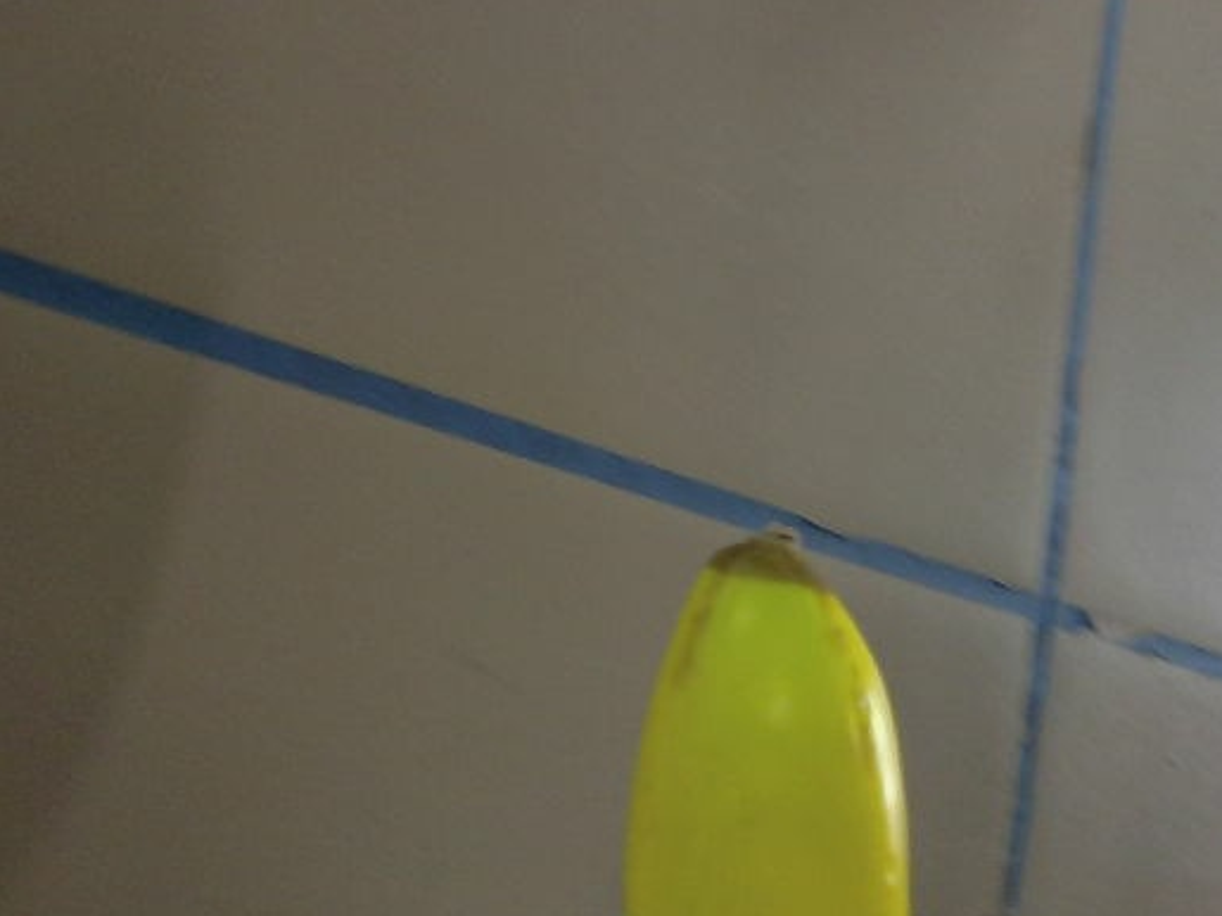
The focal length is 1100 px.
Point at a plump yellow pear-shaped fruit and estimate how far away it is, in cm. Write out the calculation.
Position in the image: (765, 841)
Edges: (641, 747), (895, 747)
Apparent size = 895 - 641 = 254 px
Real size ~ 3.1 cm
Depth = focal length * real size / apparent size = 1100 * 3.1 / 254 = 13.4 cm
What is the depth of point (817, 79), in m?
0.39
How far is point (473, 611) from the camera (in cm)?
31.1
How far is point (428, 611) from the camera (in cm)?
30.5
